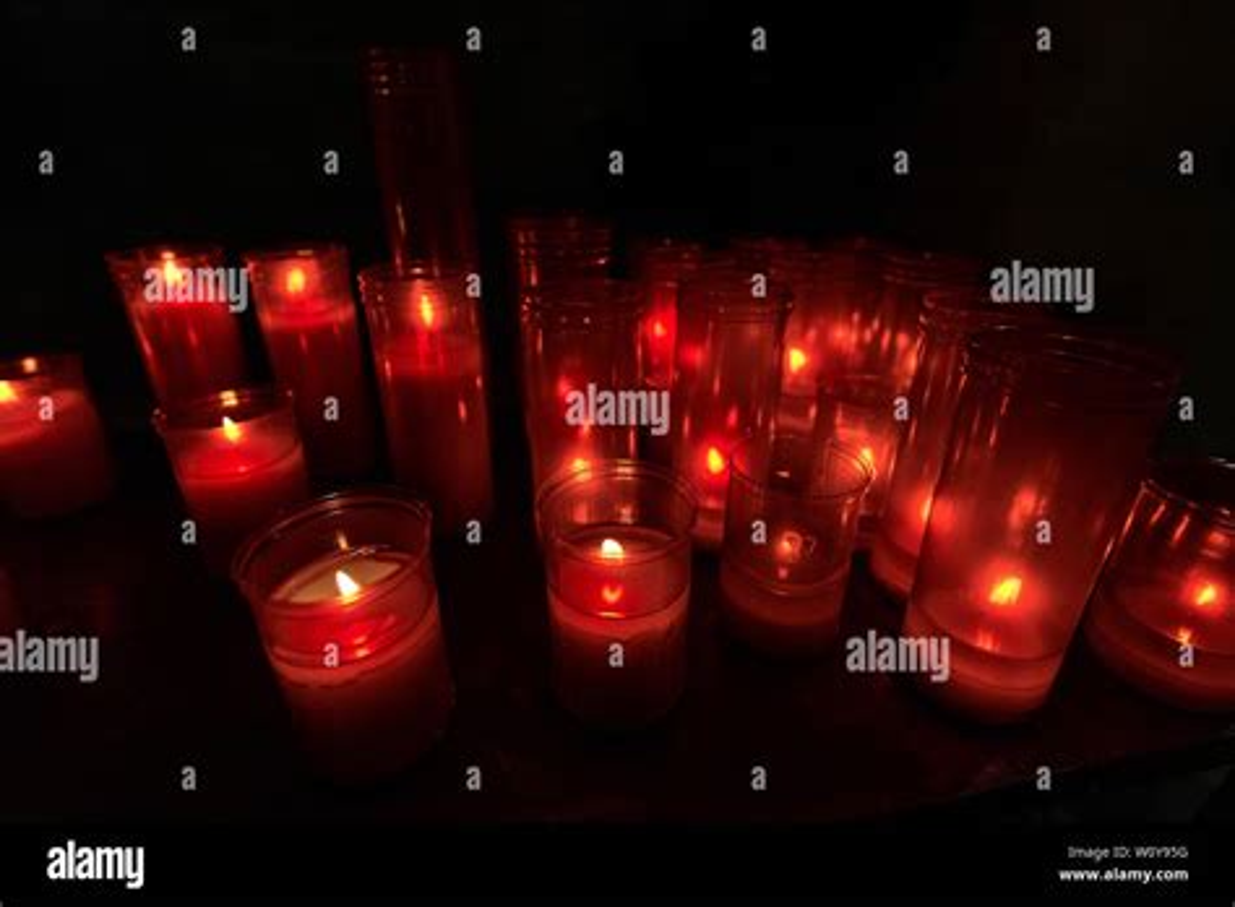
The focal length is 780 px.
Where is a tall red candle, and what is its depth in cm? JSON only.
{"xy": [433, 387], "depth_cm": 42.4}
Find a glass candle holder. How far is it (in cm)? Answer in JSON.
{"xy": [1027, 506], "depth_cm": 33.0}
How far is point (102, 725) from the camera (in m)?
0.34
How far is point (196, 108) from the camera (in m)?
0.55
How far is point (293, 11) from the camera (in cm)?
53.3
